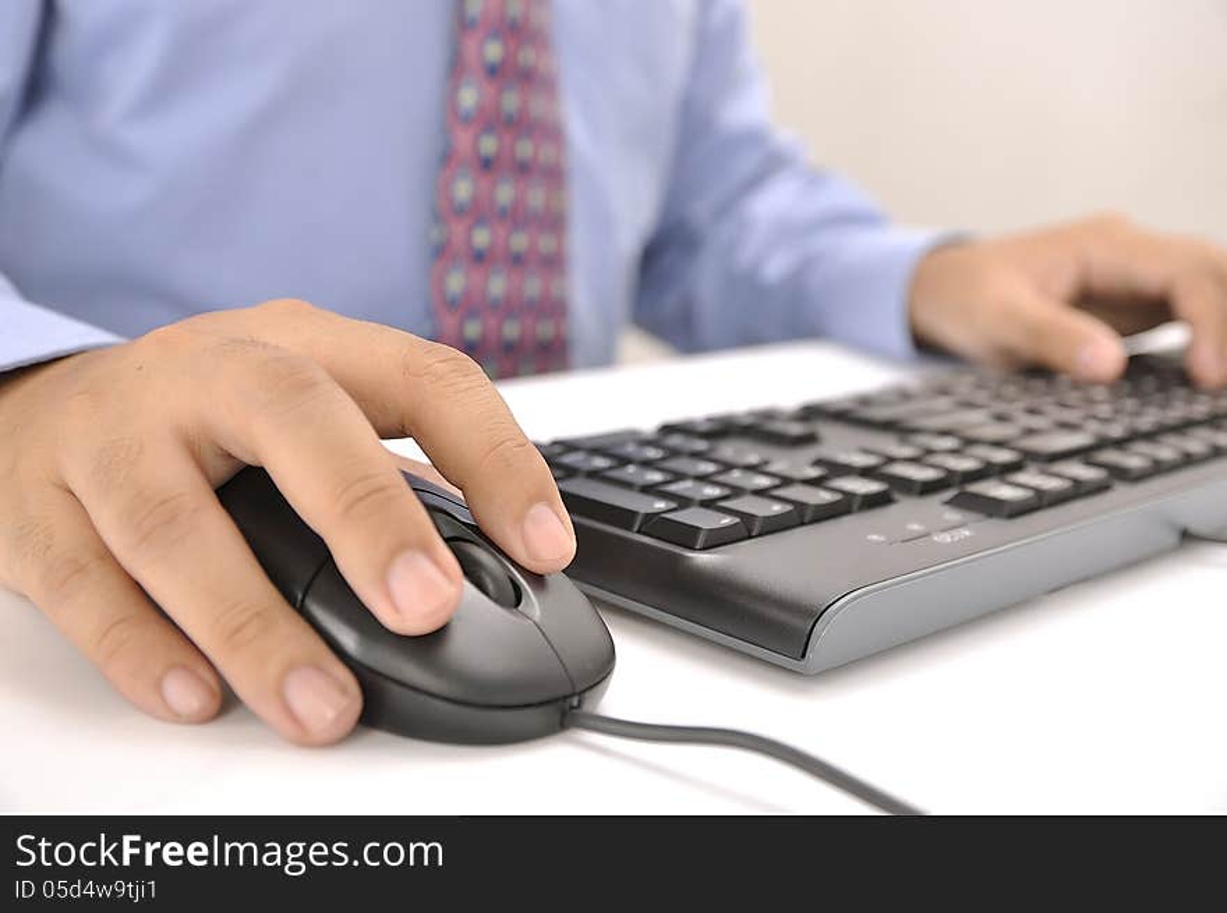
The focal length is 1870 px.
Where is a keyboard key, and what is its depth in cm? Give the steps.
Position in the image: (611, 502)
Opposite edges: (558, 489), (672, 509)
Apparent size = √((672 - 558)² + (509 - 489)²) = 116 px
Physical size ≈ 2.9 cm
Depth = focal length × physical size / apparent size = 1870 × 2.9 / 116 = 46.8 cm
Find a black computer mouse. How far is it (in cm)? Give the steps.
Position in the image: (449, 665)
Opposite edges: (218, 495), (594, 701)
Apparent size = √((594 - 218)² + (701 - 495)²) = 429 px
Physical size ≈ 8.6 cm
Depth = focal length × physical size / apparent size = 1870 × 8.6 / 429 = 37.5 cm
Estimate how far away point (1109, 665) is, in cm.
42.3
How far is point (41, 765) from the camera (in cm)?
35.8
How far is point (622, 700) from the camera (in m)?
0.396
